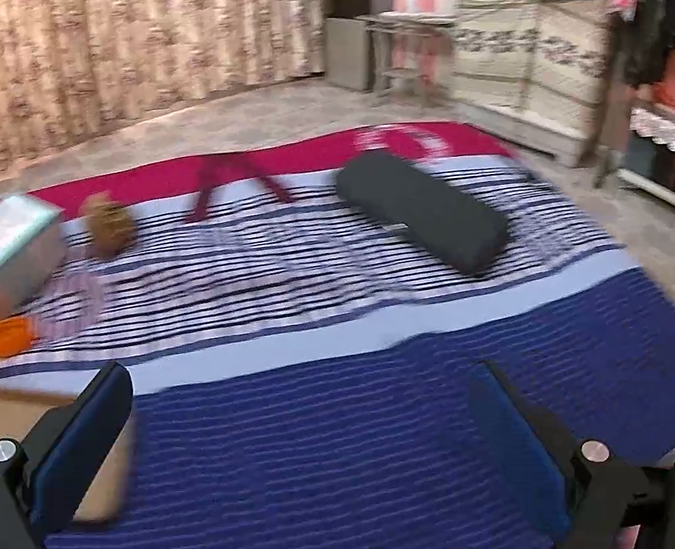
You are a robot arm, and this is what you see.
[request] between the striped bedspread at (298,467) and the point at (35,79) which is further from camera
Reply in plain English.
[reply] The point at (35,79) is further away.
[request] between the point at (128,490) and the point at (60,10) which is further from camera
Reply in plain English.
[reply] The point at (60,10) is further away.
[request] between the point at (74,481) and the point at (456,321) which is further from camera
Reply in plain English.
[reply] The point at (456,321) is further away.
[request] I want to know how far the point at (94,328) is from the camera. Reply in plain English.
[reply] Looks like 0.238 m.
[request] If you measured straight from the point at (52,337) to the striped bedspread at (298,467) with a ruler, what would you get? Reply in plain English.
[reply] My estimate is 0.185 m.
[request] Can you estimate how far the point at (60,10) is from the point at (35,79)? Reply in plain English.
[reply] Approximately 0.387 m.
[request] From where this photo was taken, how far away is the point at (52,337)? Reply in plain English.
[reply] Maybe 0.228 m.
